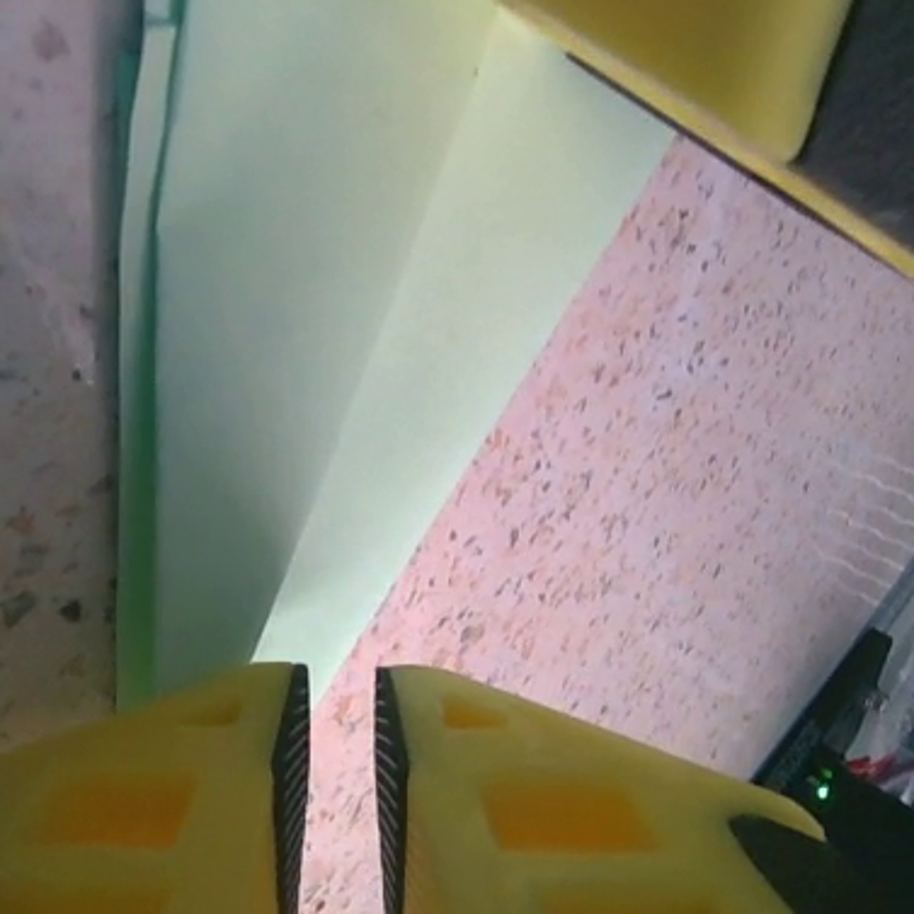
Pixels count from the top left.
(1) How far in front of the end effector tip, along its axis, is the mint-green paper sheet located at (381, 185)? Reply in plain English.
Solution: Ignoring sideways offset, the mint-green paper sheet located at (381, 185) is ahead of the fingertips along the approach axis by 21mm.
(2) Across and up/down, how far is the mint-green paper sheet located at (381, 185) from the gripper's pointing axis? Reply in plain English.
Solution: The in-plane displacement from the gripper axis to the mint-green paper sheet located at (381, 185) amounts to 3mm right and 46mm up.
